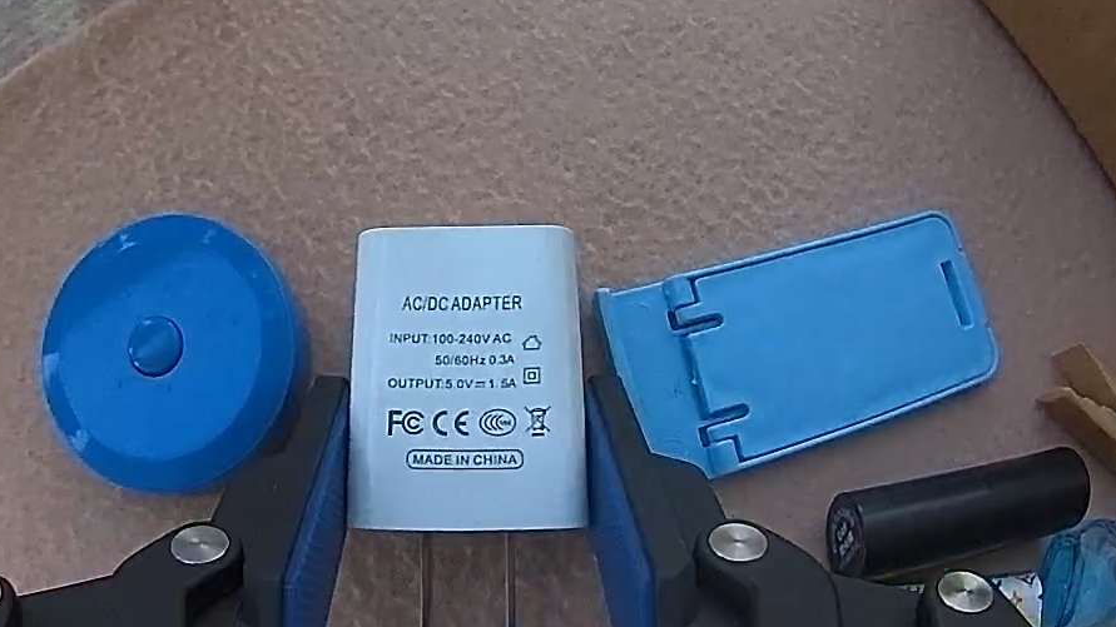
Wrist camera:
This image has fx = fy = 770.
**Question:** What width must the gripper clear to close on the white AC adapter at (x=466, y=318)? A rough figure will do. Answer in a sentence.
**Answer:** It measures about 3 centimetres.

